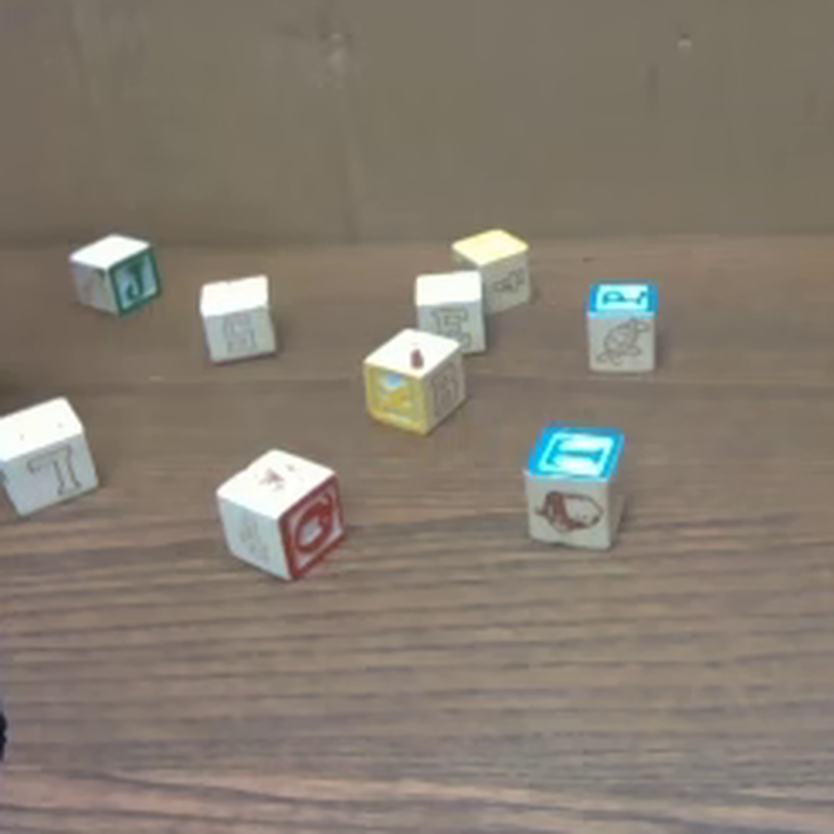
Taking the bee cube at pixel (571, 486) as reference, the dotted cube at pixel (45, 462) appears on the left side in the photo.
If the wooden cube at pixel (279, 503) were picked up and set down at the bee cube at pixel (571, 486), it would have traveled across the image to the right.
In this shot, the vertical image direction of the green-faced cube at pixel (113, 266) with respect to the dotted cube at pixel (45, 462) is up.
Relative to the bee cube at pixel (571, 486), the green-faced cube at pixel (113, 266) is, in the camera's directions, 237 mm to the left, 76 mm up and 184 mm forward.
